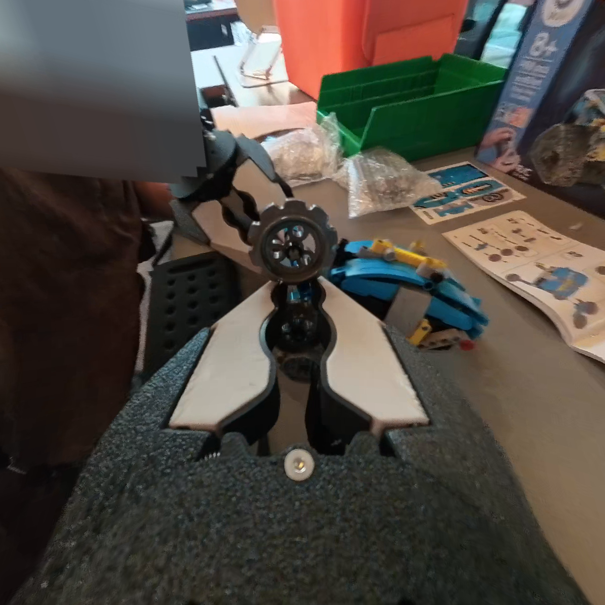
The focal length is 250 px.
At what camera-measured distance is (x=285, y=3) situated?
0.615 metres

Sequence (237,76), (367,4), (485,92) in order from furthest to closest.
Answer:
(237,76), (367,4), (485,92)

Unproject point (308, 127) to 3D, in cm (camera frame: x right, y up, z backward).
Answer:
(1.2, 32.2, -46.7)

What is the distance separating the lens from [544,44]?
1.047 feet

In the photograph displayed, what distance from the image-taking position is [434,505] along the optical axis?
4.6cm

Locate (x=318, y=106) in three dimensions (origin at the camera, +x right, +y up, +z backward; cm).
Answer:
(3.2, 40.7, -52.7)

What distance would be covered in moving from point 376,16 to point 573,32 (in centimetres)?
31.9

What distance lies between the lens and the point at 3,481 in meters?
0.184

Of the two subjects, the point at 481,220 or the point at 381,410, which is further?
the point at 481,220

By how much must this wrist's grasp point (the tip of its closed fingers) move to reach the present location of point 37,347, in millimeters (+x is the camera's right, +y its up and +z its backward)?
(-241, -56, -79)

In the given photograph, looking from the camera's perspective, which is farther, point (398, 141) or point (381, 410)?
point (398, 141)

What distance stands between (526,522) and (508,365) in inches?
9.52

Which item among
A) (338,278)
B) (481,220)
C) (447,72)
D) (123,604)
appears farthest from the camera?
(447,72)

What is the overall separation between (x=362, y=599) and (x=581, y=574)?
9.31 inches

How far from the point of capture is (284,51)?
723 millimetres

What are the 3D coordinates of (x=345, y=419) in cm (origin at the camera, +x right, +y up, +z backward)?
(1.2, -3.2, -7.0)

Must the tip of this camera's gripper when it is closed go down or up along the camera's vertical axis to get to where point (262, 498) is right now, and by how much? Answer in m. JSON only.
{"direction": "down", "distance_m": 0.051}

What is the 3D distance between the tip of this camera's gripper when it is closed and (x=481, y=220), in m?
0.345

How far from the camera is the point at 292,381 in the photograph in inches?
9.45

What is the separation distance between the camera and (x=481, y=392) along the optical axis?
22.4 centimetres

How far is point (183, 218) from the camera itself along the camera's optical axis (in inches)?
8.26

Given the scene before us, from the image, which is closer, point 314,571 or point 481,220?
point 314,571

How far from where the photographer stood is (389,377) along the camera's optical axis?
0.075 metres

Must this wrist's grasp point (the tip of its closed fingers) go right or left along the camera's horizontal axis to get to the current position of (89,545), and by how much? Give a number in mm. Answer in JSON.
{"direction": "left", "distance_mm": 36}

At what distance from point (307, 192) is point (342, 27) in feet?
1.127

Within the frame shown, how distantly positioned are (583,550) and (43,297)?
469 millimetres
